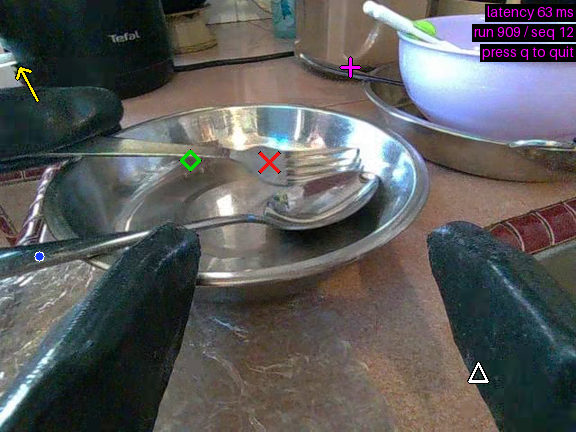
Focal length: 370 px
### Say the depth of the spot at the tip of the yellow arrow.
32.8 cm.

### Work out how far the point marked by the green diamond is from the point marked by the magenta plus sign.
21.5 cm.

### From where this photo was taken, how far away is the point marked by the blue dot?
10.5 cm.

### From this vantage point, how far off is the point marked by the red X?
20.3 cm.

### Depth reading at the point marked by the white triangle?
7.7 cm.

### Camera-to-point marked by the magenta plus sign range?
34.8 cm.

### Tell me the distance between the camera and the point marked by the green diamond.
20.5 cm.

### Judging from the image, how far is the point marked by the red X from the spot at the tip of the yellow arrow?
28.5 cm.

